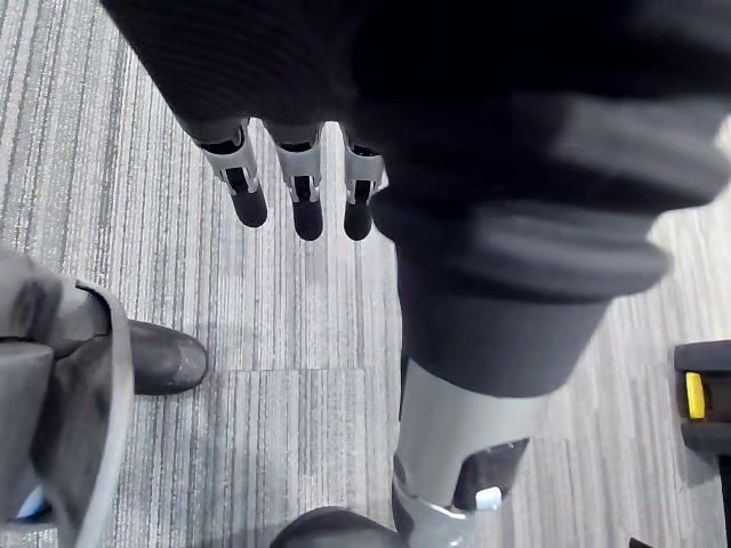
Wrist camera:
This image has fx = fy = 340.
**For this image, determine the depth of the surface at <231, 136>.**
4.0 inches.

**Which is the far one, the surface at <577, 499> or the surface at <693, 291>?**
The surface at <693, 291>.

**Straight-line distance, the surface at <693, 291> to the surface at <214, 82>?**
56.5 inches.

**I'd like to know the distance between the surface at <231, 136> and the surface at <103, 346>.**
4.4 inches.

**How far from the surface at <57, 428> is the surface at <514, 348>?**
7.4 inches.

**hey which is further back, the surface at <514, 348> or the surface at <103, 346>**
The surface at <103, 346>.

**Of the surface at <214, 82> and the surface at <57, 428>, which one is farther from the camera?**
The surface at <57, 428>.

